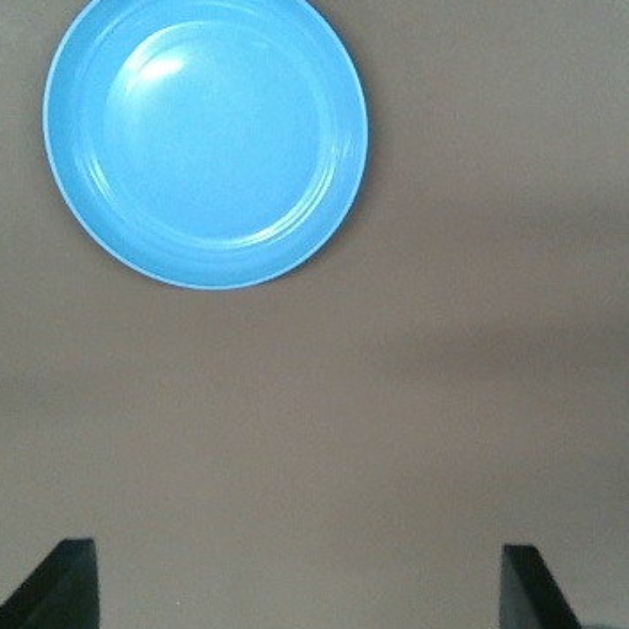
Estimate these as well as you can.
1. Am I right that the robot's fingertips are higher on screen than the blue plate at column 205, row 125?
no
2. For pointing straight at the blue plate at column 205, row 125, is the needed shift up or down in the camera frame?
up
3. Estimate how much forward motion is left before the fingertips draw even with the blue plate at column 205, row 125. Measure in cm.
30.2
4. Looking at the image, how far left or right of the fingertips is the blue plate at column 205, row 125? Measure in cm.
left by 8.1
